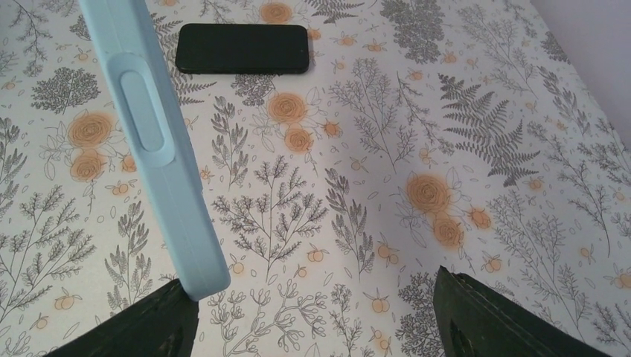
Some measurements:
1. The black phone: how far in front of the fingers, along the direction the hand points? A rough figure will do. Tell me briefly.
Estimated 0.32 m.
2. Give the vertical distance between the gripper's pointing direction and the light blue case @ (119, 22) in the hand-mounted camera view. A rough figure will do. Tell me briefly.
Roughly 0.07 m up.
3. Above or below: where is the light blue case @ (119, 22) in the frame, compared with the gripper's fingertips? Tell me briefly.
The light blue case @ (119, 22) appears above the gripper's fingertips in the frame.
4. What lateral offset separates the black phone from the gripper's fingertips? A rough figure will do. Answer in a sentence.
I'd say 0.12 m left.
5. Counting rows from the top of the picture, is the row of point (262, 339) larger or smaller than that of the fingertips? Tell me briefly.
The row number is larger for point (262, 339).
